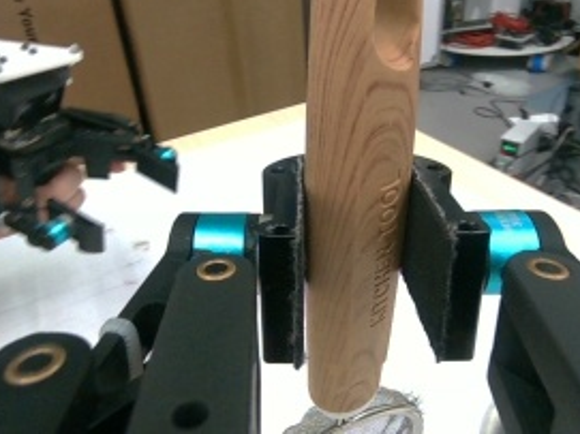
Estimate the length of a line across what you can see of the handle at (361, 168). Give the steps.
Real size ≈ 2.1 cm
Edge pixels: (305, 166), (410, 171)
Size in pixels = √((410 - 305)² + (171 - 166)²) = 105 px
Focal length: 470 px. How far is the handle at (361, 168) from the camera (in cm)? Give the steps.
Depth = focal length × real size / size in pixels = 470 × 2.1 / 105 = 9.4 cm
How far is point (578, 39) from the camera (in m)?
2.775
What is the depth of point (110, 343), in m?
0.062
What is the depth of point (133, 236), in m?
0.497
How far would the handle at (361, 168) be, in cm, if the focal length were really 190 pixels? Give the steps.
Depth = focal length × real size / size in pixels = 190 × 2.1 / 105 = 3.8 cm
